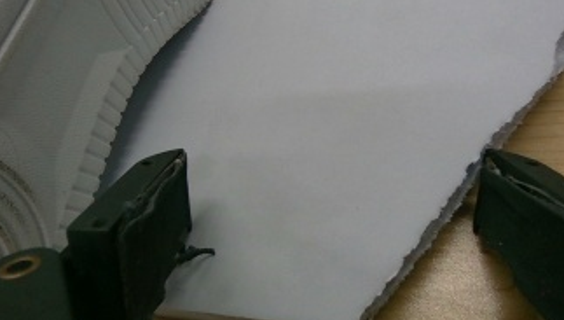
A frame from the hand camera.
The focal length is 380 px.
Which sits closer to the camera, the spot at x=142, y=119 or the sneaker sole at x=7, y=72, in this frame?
the sneaker sole at x=7, y=72
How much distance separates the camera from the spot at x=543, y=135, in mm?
111 mm
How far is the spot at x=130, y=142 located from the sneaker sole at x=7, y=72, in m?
0.048 m
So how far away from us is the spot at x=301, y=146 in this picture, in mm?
115 mm
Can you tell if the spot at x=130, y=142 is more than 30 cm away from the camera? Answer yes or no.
no
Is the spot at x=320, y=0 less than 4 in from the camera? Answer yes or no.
no
